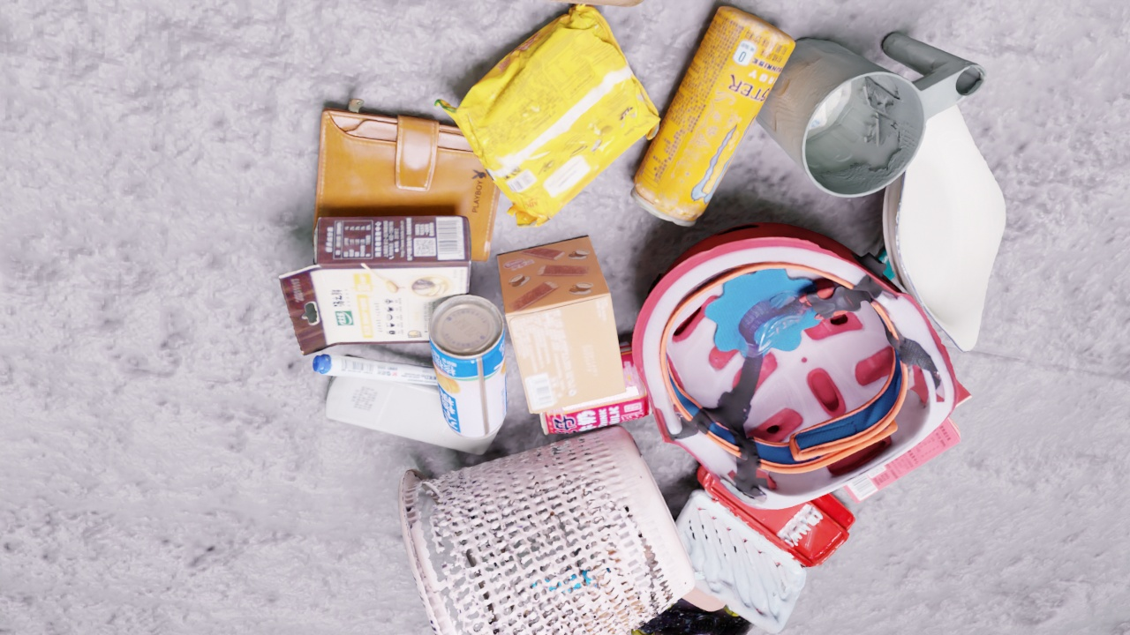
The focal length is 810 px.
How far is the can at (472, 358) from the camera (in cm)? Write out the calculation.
Endpoints: (466, 294), (469, 438)
Real size ≈ 10.9 cm
Size in pixels = sqrt((469 - 466)^2 + (438 - 294)^2) = 144 px
Depth = focal length * real size / size in pixels = 810 * 10.9 / 144 = 61.3 cm
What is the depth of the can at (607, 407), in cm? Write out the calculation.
Endpoints: (539, 416), (641, 381)
Real size ≈ 9.1 cm
Size in pixels = sqrt((641 - 539)^2 + (416 - 381)^2) = 108 px
Depth = focal length * real size / size in pixels = 810 * 9.1 / 108 = 68.2 cm
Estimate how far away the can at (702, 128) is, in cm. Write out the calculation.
Endpoints: (761, 19), (661, 219)
Real size ≈ 15.8 cm
Size in pixels = sqrt((761 - 661)^2 + (219 - 19)^2) = 224 px
Depth = focal length * real size / size in pixels = 810 * 15.8 / 224 = 57.1 cm
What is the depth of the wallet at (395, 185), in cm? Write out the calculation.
Endpoints: (318, 158), (499, 198)
Real size ≈ 13.3 cm
Size in pixels = sqrt((499 - 318)^2 + (198 - 158)^2) = 185 px
Depth = focal length * real size / size in pixels = 810 * 13.3 / 185 = 58.2 cm
